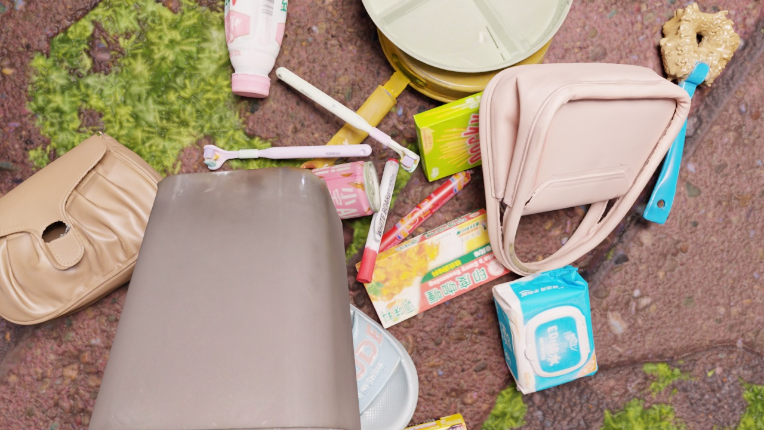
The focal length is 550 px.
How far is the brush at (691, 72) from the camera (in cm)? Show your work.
Edge pixels: (725, 11), (643, 211)
Actual size across the view ≈ 24.1 cm
Apparent size = √((725 − 643)² + (211 − 11)²) = 216 px
Depth = focal length × actual size ÷ apparent size = 550 × 24.1 ÷ 216 = 61.4 cm
